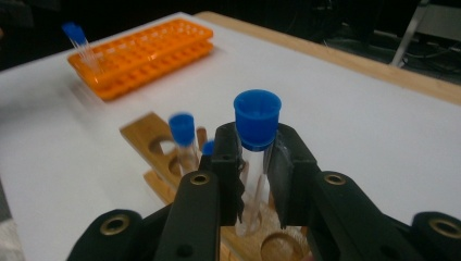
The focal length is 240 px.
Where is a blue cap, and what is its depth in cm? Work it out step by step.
Position in the image: (182, 127)
Edges: (181, 113), (181, 145)
Size in pixels = 145 - 113 = 32 px
True size ≈ 2.1 cm
Distance = focal length · true size / size in pixels = 240 · 2.1 / 32 = 15.8 cm
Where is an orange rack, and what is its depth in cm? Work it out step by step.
Position in the image: (136, 58)
Edges: (83, 80), (212, 32)
Size in pixels = √((212 - 83)² + (80 - 32)²) = 138 px
True size ≈ 23.8 cm
Distance = focal length · true size / size in pixels = 240 · 23.8 / 138 = 41.4 cm
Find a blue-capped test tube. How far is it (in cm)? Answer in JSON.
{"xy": [72, 29], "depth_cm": 31.3}
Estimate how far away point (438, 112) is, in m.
0.33
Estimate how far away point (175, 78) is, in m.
0.43
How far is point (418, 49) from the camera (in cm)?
168.4
